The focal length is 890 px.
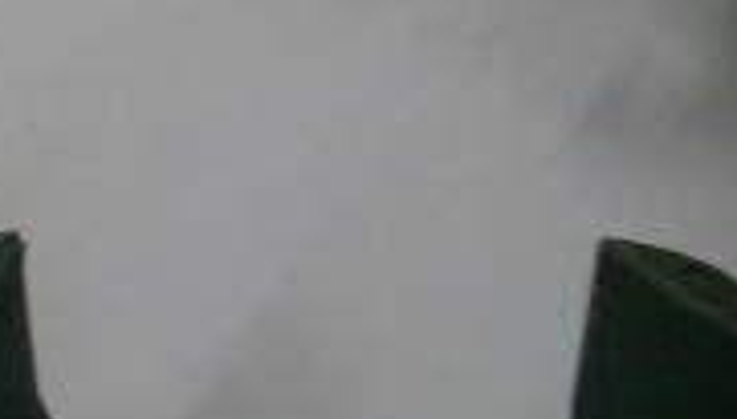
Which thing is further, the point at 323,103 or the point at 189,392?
the point at 323,103

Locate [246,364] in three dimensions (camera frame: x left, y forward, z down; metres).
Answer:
(0.022, 0.158, 0.028)

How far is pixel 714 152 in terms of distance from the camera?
9.26 inches

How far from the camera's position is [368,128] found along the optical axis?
20.5cm

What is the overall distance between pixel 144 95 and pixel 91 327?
0.060m

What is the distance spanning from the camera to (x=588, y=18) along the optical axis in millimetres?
255

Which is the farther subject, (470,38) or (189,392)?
(470,38)

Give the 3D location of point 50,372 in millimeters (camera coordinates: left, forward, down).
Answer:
(55, 145, 28)

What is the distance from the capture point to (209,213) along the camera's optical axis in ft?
0.580

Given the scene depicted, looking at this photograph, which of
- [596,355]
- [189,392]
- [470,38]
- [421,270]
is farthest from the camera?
[470,38]

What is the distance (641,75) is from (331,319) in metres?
0.121

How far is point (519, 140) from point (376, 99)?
0.035 meters

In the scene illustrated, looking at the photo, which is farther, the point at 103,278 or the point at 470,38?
the point at 470,38

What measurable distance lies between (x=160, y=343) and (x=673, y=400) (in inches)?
3.63

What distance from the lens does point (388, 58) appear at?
0.222 m

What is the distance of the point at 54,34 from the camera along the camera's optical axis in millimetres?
195

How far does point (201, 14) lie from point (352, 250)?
7.3 centimetres

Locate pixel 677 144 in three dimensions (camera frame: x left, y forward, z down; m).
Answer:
(-0.075, 0.233, -0.015)

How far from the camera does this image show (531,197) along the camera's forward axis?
20.7cm

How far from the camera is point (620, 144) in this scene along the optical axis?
0.227m

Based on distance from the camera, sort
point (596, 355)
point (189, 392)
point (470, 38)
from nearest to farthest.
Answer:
point (596, 355) → point (189, 392) → point (470, 38)

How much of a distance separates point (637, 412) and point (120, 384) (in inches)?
3.44

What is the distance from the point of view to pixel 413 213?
7.58 inches
